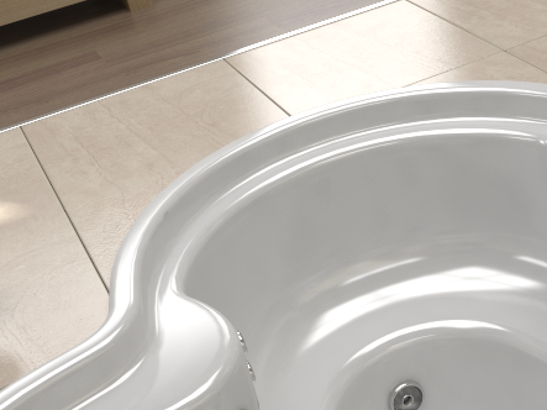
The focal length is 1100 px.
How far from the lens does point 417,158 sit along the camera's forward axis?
88.9 inches

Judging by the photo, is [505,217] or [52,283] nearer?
[52,283]

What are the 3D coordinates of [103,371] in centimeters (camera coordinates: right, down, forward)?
(-26, 25, 170)

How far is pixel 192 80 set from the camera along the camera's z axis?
2608mm

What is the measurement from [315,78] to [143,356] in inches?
36.6

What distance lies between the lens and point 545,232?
7.29 ft

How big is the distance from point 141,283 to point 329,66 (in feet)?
2.83

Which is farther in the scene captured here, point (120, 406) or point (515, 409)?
point (515, 409)

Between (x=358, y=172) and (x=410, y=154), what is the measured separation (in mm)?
113

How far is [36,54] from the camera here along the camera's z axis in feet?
9.82

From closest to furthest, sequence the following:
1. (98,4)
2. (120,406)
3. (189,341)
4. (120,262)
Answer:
1. (120,406)
2. (189,341)
3. (120,262)
4. (98,4)

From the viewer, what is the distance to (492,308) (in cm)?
224

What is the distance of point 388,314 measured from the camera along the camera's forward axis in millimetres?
2302

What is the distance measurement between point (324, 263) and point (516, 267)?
0.41m

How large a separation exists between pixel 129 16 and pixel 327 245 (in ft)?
3.71

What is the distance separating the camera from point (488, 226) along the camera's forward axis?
2299 mm

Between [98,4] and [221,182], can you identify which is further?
[98,4]

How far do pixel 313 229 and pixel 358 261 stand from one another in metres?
0.14

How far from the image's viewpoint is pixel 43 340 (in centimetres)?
178

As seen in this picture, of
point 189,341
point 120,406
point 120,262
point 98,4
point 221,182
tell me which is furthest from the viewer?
point 98,4

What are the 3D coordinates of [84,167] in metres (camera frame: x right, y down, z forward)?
(-0.39, -0.08, 2.31)

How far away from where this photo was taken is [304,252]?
229cm

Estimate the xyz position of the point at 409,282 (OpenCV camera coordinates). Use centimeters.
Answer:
(29, 17, 234)
